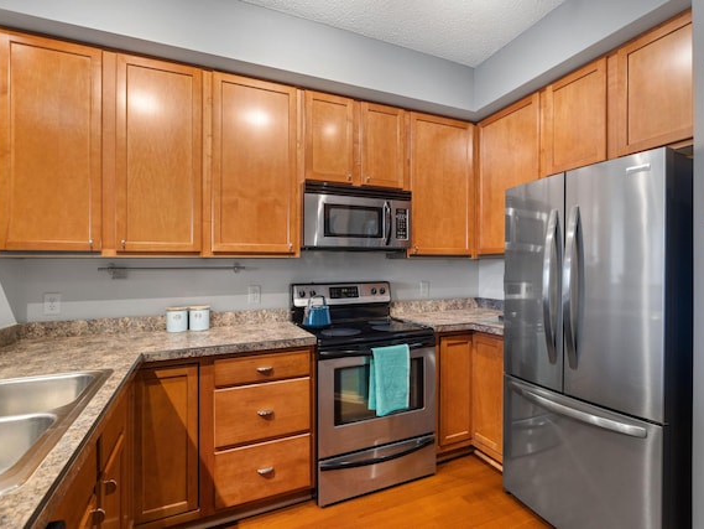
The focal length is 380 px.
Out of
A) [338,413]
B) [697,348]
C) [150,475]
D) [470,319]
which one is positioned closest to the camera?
[697,348]

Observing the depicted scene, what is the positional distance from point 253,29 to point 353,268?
5.26 feet

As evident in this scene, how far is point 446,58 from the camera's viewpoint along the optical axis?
265cm

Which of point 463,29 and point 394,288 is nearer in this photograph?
point 463,29

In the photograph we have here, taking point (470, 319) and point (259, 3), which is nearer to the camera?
point (259, 3)

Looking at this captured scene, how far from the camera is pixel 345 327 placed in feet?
8.16

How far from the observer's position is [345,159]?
248cm

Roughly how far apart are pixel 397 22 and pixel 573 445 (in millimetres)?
2449

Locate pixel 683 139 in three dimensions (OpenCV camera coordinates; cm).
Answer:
(149, -56, 166)

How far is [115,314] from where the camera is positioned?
225 cm

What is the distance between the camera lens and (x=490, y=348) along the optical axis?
2.38 metres

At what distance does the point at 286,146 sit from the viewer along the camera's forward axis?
7.65 ft

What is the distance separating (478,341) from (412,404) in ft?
1.98

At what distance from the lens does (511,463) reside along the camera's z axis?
2083 mm

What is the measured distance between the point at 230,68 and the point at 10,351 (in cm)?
179

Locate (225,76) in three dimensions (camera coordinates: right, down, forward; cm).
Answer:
(-72, -107, 219)

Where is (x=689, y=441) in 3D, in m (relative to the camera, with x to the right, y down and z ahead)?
(1.33, 0.70, 1.46)

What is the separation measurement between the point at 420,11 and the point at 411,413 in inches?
92.0

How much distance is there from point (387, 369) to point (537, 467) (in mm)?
895

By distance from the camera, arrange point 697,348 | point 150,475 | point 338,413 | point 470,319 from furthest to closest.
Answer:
point 470,319 > point 338,413 > point 150,475 > point 697,348

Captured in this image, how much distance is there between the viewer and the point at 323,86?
237cm

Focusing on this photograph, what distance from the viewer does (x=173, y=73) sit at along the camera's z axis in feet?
6.86

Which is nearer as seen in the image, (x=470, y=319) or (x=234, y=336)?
(x=234, y=336)
